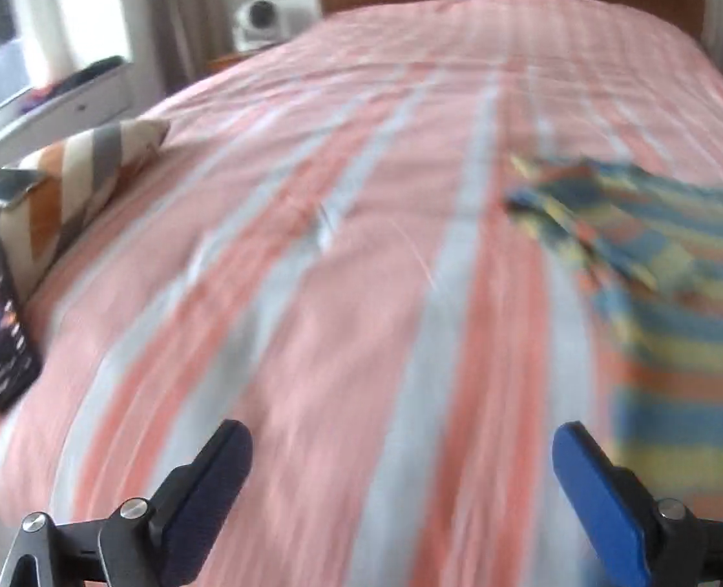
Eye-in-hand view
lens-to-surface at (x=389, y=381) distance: 8.1 inches
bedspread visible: 1
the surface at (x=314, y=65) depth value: 30.8 inches
